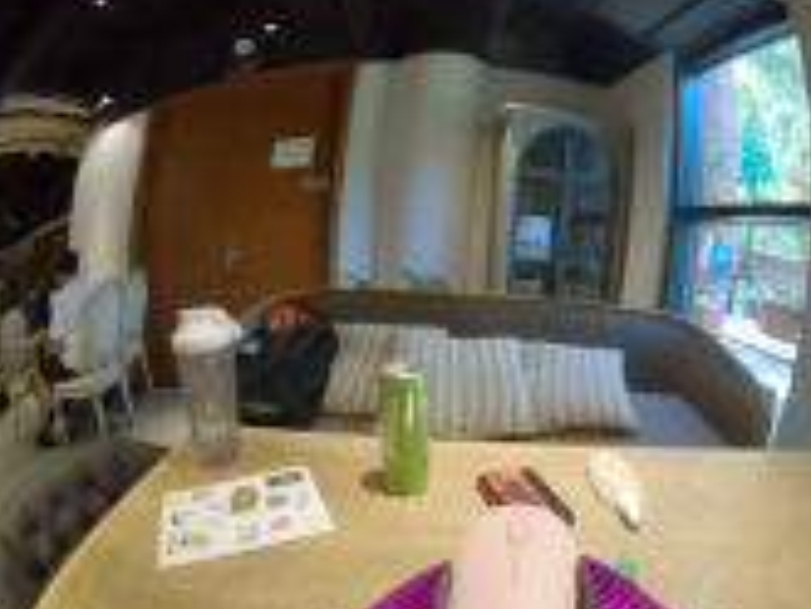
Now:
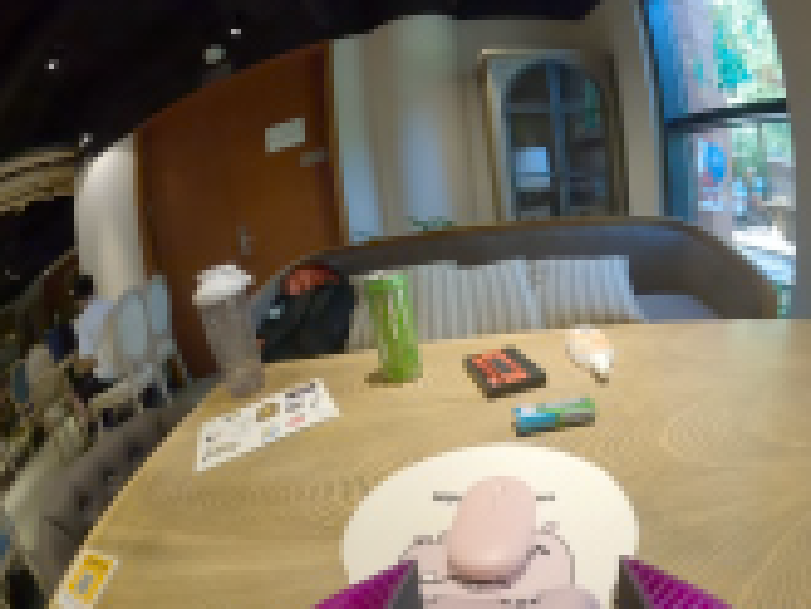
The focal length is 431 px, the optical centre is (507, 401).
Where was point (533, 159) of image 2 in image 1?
[536, 228]
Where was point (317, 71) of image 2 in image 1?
[338, 91]
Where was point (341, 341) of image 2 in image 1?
[318, 396]
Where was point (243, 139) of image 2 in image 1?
[251, 147]
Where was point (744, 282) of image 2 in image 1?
[743, 395]
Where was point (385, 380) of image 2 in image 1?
[386, 488]
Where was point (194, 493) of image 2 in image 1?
[159, 597]
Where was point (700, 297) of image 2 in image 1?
[692, 402]
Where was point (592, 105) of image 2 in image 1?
[600, 179]
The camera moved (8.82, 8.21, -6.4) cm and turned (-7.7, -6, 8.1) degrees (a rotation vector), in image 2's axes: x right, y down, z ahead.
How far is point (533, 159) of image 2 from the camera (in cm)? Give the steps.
Match in image 1: (536, 228)
Lens distortion: too large to triangulate
Depth by eye ≈ 239.3 cm
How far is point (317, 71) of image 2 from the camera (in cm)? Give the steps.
Match in image 1: (338, 91)
Lens distortion: too large to triangulate
Depth by eye ≈ 228.2 cm
